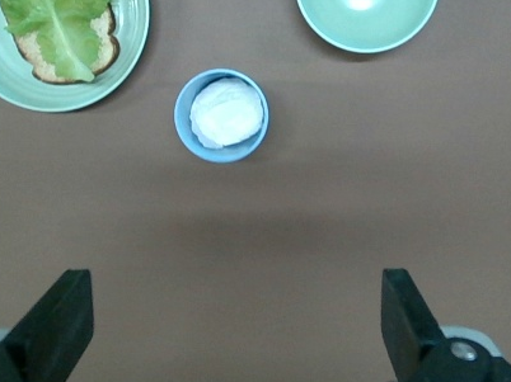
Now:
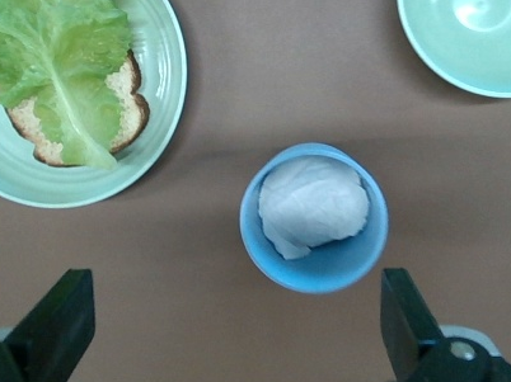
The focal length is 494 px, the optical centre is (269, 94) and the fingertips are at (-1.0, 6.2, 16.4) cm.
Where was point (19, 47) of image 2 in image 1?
out of view
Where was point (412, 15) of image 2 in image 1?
out of view
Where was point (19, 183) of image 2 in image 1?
[19, 93]
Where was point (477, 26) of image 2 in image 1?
[352, 5]
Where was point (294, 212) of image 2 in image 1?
[215, 120]
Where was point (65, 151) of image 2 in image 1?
[57, 68]
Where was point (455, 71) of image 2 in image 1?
[331, 33]
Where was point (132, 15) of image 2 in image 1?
out of view
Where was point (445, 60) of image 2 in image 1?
[325, 25]
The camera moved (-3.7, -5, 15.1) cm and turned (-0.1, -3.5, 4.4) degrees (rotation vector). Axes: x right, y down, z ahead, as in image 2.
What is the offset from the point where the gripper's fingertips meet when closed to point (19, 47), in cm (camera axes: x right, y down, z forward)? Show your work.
Same point in image 1: out of view, so can't triangulate
Depth ≈ 35.1 cm
Right of the camera = (x - centre x) × depth / focal length = (19 - 269) × 35.1 / 494 = -17.8 cm
Down from the camera = (y - centre y) × depth / focal length = (47 - 94) × 35.1 / 494 = -3.3 cm
From the fingertips = (right, down, depth) - fingertips = (-17.8, -3.3, 35.1) - (-1.0, 6.2, 16.4) = (-16.8, -9.5, 18.7) cm
Between the fingers? no
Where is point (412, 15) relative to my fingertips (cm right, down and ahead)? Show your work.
Same point in image 1: out of view, so can't triangulate
Depth ≈ 32.5 cm
Right of the camera = (x - centre x) × depth / focal length = (412 - 269) × 32.5 / 494 = 9.4 cm
Down from the camera = (y - centre y) × depth / focal length = (15 - 94) × 32.5 / 494 = -5.2 cm
From the fingertips = (right, down, depth) - fingertips = (9.4, -5.2, 32.5) - (-1.0, 6.2, 16.4) = (10.4, -11.4, 16.1) cm
Between the fingers? no
